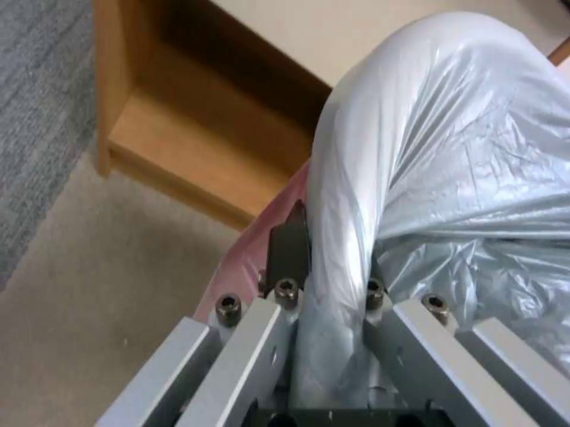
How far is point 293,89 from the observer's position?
62.4 cm

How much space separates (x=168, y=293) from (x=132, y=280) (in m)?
0.049

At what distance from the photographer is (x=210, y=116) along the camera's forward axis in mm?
489

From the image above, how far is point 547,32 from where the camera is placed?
0.790 feet

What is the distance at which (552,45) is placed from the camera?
0.247 meters

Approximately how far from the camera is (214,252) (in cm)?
47.3

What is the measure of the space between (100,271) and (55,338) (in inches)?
2.95

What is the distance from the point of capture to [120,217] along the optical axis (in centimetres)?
42.3

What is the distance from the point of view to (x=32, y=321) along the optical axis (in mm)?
335

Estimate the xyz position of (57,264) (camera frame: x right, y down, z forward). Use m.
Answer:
(-0.291, 0.049, 0.366)

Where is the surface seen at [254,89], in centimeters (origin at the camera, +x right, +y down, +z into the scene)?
(-6.0, -18.2, 56.7)

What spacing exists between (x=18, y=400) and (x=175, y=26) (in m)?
0.469

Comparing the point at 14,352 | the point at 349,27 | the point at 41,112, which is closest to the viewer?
the point at 349,27

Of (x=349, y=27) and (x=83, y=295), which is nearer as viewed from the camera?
(x=349, y=27)

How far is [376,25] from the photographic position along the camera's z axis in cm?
25.7

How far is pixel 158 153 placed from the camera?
416 millimetres

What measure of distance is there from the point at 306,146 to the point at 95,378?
17.07 inches

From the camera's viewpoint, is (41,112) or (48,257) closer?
(48,257)

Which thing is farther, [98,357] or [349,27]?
[98,357]

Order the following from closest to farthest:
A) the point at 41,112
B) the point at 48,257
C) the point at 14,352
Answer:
the point at 14,352 → the point at 48,257 → the point at 41,112

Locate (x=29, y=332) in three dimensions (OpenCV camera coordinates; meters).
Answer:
(-0.294, 0.103, 0.330)

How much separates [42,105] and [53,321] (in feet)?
0.824

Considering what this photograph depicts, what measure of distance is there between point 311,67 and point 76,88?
40.6 centimetres
